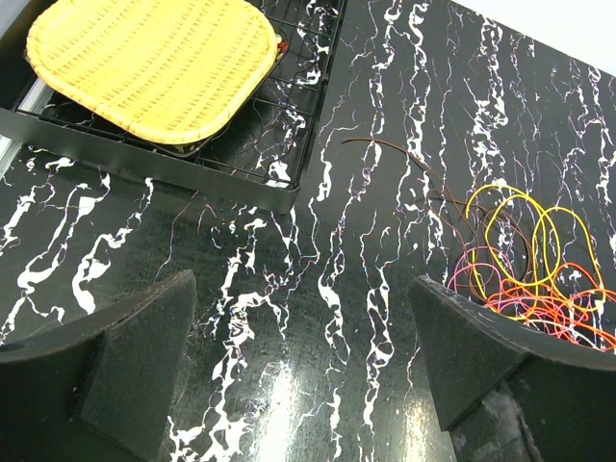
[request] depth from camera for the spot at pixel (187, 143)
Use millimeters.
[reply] approximately 347 millimeters
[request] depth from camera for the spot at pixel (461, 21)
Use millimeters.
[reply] approximately 590 millimeters
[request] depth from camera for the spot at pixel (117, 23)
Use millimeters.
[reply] approximately 367 millimeters
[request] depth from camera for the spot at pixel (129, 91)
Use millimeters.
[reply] approximately 348 millimeters
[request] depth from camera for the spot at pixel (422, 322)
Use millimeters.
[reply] approximately 135 millimeters
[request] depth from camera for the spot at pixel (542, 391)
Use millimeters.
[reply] approximately 69 millimeters
